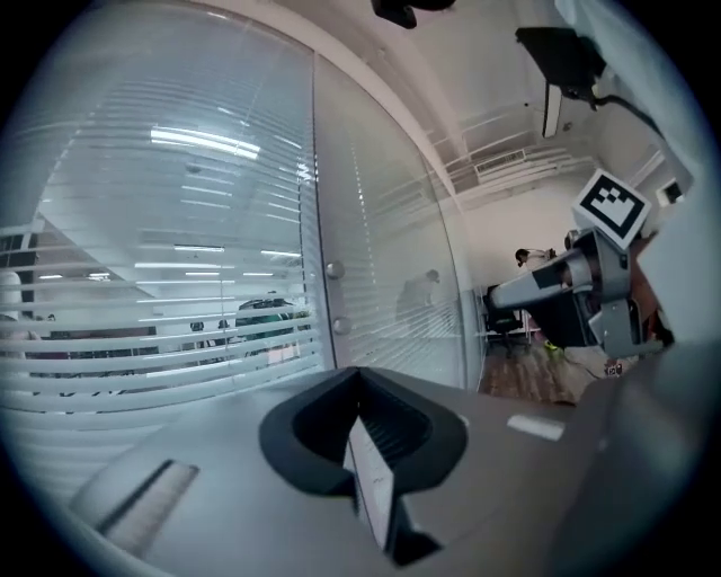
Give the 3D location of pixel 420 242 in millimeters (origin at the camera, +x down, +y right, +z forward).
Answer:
(-171, 229, 614)

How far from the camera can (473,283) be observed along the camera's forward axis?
1.66m

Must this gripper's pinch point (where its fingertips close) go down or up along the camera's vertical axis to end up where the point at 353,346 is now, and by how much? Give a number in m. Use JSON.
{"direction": "down", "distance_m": 0.052}

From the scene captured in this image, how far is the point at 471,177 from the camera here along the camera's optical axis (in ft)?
7.39

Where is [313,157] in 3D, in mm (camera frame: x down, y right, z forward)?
(-272, -97, 296)

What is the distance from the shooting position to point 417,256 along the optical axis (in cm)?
56.5

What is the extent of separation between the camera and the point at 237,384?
15.7 cm

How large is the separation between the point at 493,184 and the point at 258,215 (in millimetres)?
3117

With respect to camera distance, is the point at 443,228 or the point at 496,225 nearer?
the point at 443,228

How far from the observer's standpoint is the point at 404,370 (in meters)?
0.40

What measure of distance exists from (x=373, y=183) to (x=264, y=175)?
0.32 m

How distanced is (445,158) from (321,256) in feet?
10.09

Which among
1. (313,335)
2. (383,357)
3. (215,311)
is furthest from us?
(383,357)

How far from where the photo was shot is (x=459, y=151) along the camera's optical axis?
1.93 metres

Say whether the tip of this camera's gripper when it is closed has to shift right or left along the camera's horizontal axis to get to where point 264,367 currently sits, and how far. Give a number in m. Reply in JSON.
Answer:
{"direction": "left", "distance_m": 0.128}

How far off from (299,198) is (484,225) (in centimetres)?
309.3

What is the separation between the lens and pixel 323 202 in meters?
0.30

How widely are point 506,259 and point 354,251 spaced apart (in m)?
2.91

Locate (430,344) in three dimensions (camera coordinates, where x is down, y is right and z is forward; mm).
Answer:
(193, 241, 541)

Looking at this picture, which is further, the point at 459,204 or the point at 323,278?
the point at 459,204

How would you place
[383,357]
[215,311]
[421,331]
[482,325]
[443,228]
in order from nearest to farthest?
[215,311] → [383,357] → [421,331] → [443,228] → [482,325]

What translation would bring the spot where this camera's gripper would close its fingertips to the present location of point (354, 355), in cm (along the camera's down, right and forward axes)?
(6.8, -1.9, 18.3)

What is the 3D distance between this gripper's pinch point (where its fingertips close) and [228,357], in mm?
167

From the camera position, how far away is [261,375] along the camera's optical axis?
0.592 ft

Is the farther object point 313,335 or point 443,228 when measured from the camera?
point 443,228

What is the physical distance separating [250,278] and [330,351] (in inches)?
6.25

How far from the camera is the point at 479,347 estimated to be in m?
1.46
